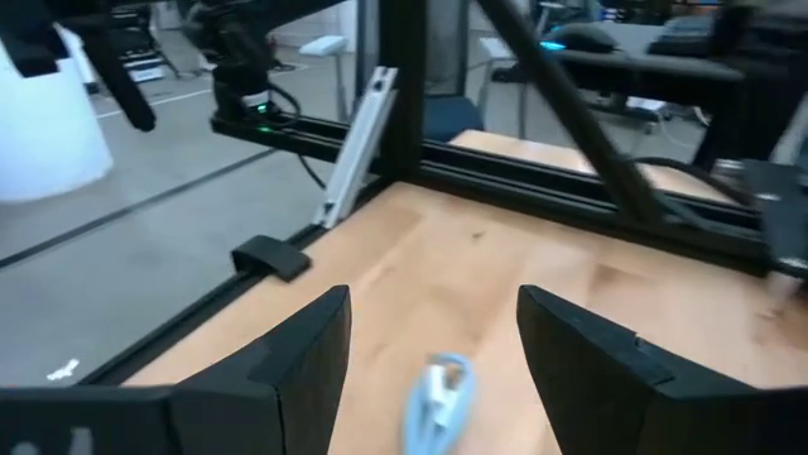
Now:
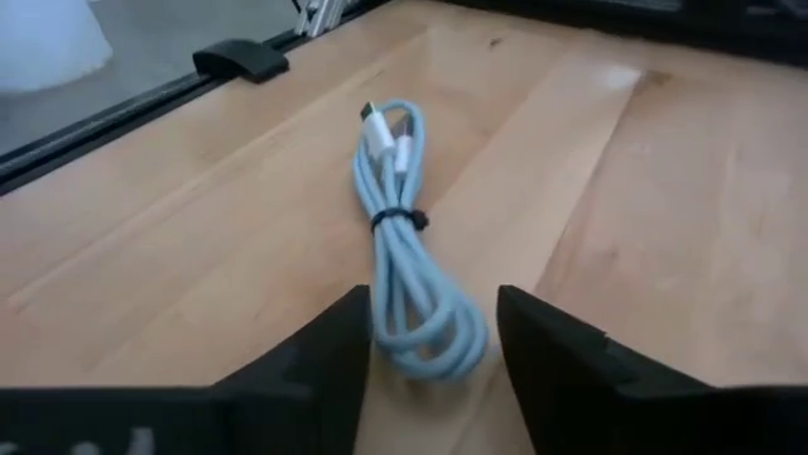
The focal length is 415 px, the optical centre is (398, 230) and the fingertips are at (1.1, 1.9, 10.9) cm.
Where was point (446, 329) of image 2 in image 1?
out of view
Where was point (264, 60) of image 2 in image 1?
[290, 259]
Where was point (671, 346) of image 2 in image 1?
out of view
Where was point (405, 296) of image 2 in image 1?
out of view
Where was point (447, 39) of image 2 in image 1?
[439, 232]
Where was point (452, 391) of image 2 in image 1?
out of view
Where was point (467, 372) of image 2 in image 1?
out of view
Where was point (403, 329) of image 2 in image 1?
out of view
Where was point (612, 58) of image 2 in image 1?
[571, 252]
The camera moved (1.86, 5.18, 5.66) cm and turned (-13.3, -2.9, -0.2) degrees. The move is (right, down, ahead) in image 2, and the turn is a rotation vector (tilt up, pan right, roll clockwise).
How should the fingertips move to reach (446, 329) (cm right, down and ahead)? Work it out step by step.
Same point in image 1: out of view, so can't triangulate
Depth ≈ 11.0 cm
Right of the camera = (x − centre x) × depth / focal length = (446 − 398) × 11.0 / 415 = 1.3 cm
Down from the camera = (y − centre y) × depth / focal length = (329 − 230) × 11.0 / 415 = 2.6 cm
Offset = (right, down, depth) − fingertips = (1.3, 2.6, 11.0) − (1.1, 1.9, 10.9) = (0.2, 0.7, 0.1) cm
Between the fingers? yes
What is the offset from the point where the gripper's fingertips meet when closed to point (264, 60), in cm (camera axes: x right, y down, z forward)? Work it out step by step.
Same point in image 1: (290, 259)
Lens distortion: small
Corrected for the turn = (290, 259) rotated by (13.3, 2.9, 0.2) degrees = (311, 162)
Disparity in y = 162 − 60 = 102 px
Pixels from centre = 162 − 230 = -68 px
Depth = (focal length × move down − pixels from centre × move ahead) / disparity = (415 × 5.18 − (-68) × 5.66) / 102 = (2149.7 − (-384.88)) / 102 = 2534.58 / 102 = 24.8 cm
Right of the camera = (x − centre x) × depth / focal length = (264 − 398) × 24.8 / 415 = -8.0 cm
Down from the camera = (y − centre y) × depth / focal length = (60 − 230) × 24.8 / 415 = -10.2 cm
Offset = (right, down, depth) − fingertips = (-8.0, -10.2, 24.8) − (1.1, 1.9, 10.9) = (-9.1, -12.1, 13.9) cm
Between the fingers? no
